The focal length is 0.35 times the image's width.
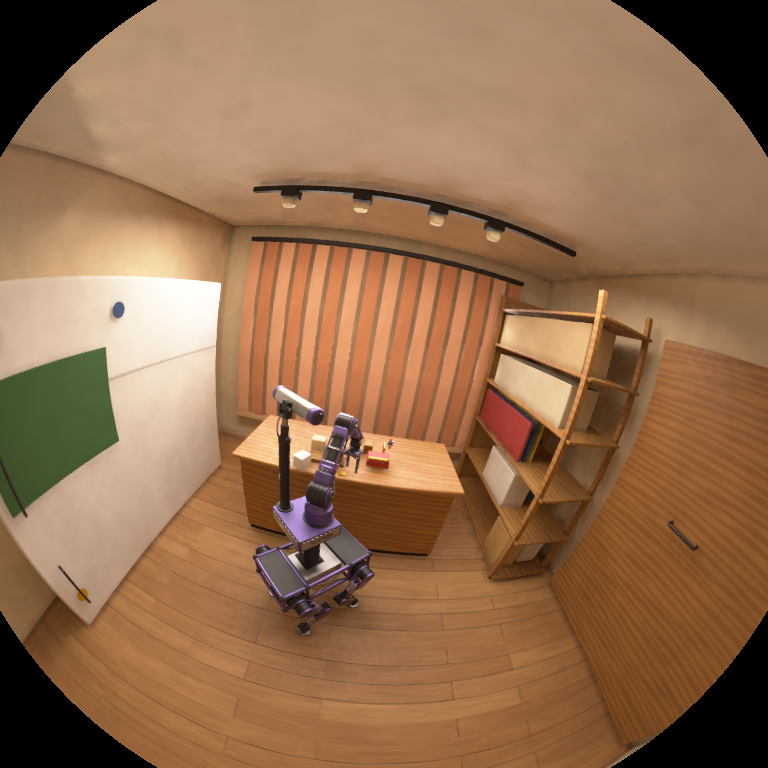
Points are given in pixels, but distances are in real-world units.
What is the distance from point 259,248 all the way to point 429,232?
182.3 cm

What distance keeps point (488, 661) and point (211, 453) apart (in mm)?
3037

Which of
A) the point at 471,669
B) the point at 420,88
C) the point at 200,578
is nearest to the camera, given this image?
the point at 420,88

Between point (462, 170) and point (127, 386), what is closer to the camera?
point (462, 170)

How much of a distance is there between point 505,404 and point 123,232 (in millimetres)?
3499

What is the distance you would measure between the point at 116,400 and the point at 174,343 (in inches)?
26.60

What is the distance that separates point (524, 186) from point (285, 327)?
2.62 m

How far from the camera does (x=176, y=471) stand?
1.74 m

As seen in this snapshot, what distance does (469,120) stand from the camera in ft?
2.07

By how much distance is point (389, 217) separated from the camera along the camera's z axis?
2009 mm

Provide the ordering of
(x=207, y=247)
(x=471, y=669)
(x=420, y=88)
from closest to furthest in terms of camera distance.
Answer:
(x=420, y=88) → (x=471, y=669) → (x=207, y=247)

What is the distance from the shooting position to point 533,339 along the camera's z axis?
2.00 meters

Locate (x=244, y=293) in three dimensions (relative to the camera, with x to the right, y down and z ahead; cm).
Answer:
(-162.0, -105.1, 271.1)

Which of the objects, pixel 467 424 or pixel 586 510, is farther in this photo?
pixel 467 424

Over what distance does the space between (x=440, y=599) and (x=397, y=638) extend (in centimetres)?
48.2

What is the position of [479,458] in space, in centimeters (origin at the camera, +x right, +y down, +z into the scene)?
(107.8, 84.1, 282.5)

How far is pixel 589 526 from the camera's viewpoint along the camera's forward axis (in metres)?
1.53

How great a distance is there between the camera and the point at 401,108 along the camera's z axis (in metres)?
0.63

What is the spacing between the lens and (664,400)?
3.376ft

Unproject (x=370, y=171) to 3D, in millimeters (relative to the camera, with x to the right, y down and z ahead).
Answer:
(-79, -1237, 1222)

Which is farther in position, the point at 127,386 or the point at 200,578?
the point at 200,578

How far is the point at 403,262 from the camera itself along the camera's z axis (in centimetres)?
264.4

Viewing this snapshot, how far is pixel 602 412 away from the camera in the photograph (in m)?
1.73
